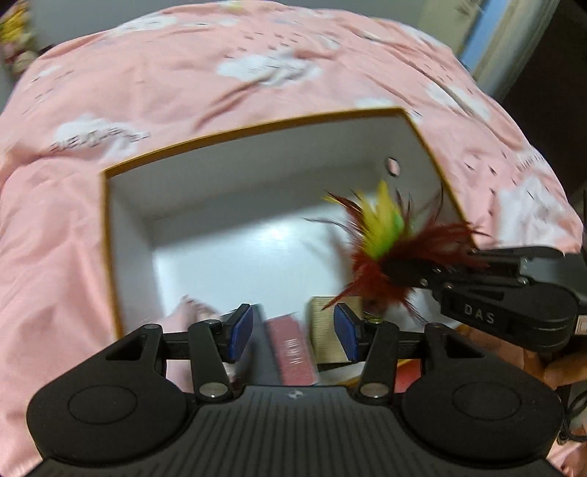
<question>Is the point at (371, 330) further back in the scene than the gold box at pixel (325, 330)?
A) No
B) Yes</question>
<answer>A) No</answer>
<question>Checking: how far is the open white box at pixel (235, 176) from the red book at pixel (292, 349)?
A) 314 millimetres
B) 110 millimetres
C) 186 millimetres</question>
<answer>C) 186 millimetres</answer>
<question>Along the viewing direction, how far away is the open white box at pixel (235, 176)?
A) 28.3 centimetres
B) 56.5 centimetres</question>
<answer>A) 28.3 centimetres</answer>
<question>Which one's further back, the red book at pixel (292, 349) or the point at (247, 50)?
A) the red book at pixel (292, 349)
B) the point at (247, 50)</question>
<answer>B) the point at (247, 50)</answer>
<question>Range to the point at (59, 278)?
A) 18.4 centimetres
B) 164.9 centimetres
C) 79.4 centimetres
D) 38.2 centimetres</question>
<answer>A) 18.4 centimetres</answer>
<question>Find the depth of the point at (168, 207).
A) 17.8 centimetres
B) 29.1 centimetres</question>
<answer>B) 29.1 centimetres</answer>
